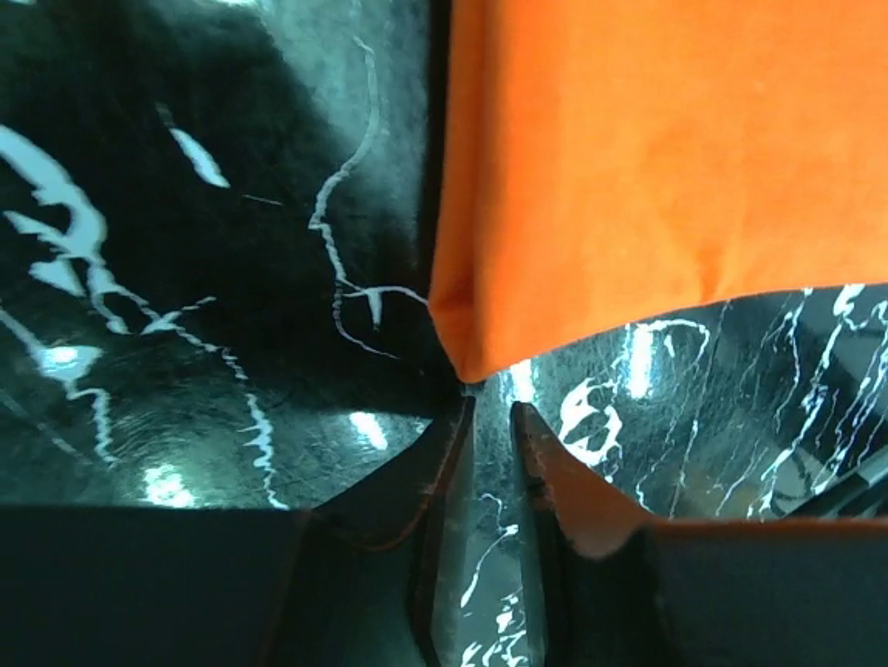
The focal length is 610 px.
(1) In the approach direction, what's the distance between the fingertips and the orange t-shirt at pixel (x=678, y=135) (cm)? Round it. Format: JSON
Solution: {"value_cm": 3}
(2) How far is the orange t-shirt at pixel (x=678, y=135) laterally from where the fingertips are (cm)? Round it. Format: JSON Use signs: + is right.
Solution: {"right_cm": 4}
